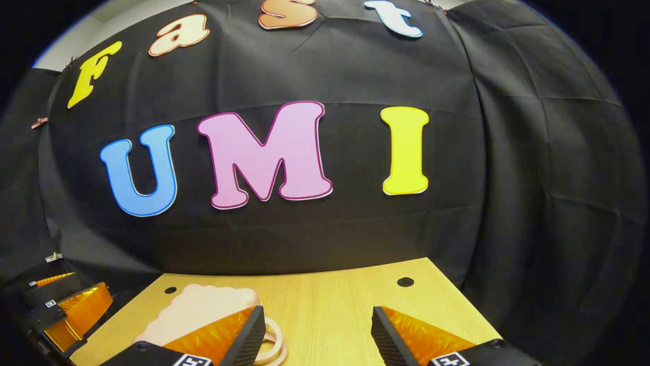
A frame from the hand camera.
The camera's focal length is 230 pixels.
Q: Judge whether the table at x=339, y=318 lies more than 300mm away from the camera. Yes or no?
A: yes
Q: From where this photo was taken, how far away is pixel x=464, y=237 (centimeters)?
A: 72.6cm
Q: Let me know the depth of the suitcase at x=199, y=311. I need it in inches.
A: 13.2in
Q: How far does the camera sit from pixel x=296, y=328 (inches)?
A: 17.9in
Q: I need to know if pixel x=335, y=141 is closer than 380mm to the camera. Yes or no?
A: no
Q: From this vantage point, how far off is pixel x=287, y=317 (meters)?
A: 0.498m
